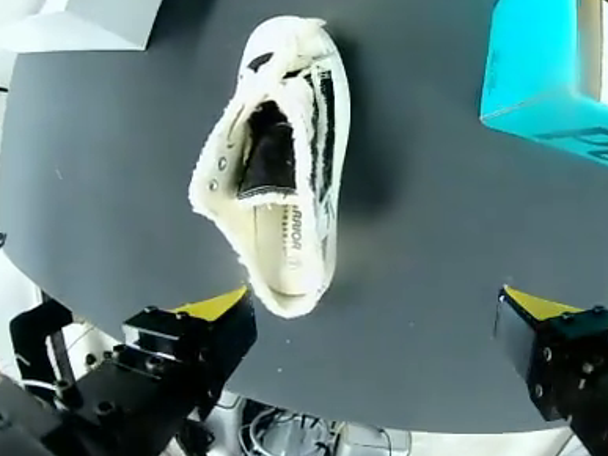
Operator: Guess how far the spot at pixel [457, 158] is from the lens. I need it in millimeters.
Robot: 278 mm
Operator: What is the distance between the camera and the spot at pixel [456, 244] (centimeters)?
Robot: 29.4 cm
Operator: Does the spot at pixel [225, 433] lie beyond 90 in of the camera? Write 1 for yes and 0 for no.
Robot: 0
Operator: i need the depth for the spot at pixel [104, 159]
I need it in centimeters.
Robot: 36.1 cm
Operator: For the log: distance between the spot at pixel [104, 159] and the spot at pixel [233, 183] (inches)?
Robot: 9.2 in
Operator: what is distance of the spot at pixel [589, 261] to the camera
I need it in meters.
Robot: 0.266 m
